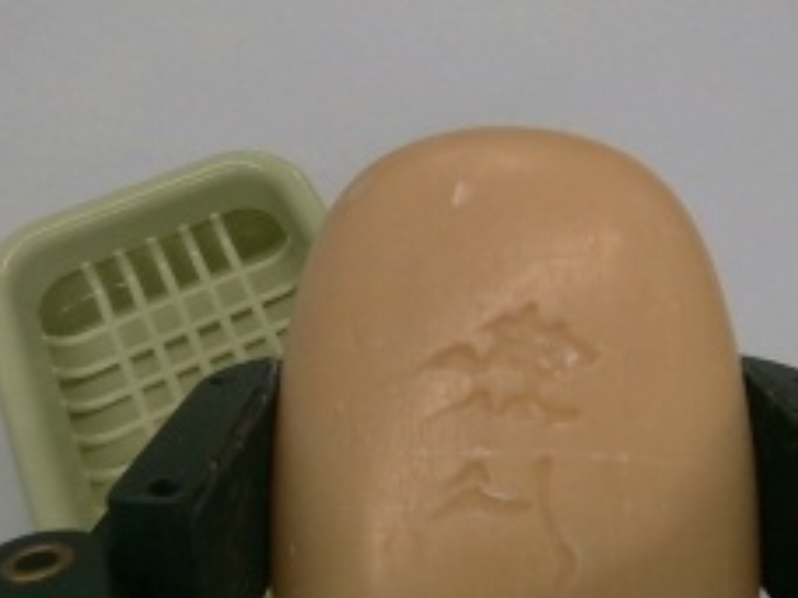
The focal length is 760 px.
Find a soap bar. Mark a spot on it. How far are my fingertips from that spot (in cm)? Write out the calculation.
Where the fingertips would meet: pixel (488, 418), depth: about 11.4 cm
Soap bar: pixel (512, 550), depth: about 7.3 cm
Forward = object depth - fingertip depth = 7.3 - 11.4 = -4.1 cm
Right of the fingertips: about -0.1 cm
Down from the fingertips: about 1.0 cm
Distance = sqrt(forward^2 + right^2 + down^2) = sqrt((-4.1)^2 + (-0.1)^2 + 1.0^2) = 4.2 cm
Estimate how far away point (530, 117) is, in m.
0.247
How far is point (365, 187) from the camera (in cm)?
9.2
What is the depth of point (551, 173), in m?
0.088
